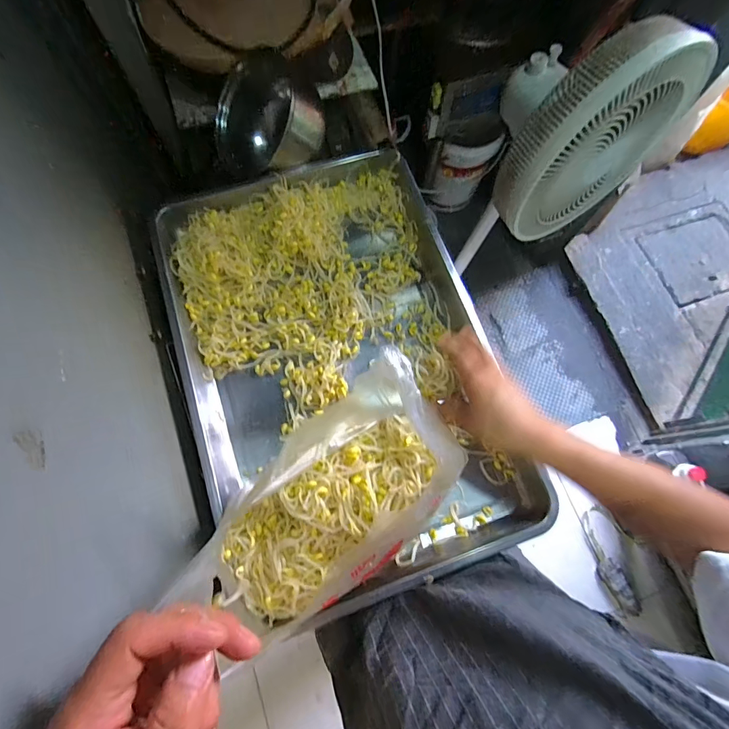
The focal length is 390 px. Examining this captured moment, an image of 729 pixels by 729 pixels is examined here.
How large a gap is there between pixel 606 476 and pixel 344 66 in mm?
774

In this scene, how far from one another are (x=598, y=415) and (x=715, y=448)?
40.9cm

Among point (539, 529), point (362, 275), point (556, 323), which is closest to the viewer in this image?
point (539, 529)

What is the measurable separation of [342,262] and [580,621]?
0.50 meters

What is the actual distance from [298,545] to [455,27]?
1.51 metres

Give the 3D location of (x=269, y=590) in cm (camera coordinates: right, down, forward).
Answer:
(-9.8, 23.3, 39.9)

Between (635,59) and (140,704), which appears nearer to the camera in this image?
(140,704)

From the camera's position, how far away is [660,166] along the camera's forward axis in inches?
82.37

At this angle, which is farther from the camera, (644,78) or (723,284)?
(723,284)

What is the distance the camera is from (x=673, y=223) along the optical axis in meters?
1.98

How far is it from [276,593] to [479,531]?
0.834ft

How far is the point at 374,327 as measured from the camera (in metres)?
0.57

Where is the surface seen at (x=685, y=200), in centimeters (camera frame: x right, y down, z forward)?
(166.5, -85.1, 201.1)

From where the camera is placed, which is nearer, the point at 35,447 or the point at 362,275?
the point at 35,447

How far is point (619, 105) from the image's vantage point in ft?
1.75

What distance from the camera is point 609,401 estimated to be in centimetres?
154.9

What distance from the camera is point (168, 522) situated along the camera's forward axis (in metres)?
0.39

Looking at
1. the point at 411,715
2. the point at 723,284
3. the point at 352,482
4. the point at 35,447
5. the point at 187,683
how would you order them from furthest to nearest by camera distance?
the point at 723,284 > the point at 352,482 > the point at 411,715 > the point at 35,447 > the point at 187,683

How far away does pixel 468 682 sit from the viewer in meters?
0.29

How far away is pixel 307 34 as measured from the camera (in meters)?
0.61

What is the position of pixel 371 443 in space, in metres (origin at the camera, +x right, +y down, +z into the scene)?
(0.008, 0.088, 0.432)

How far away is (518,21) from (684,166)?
1696 millimetres

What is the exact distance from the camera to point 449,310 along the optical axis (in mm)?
561
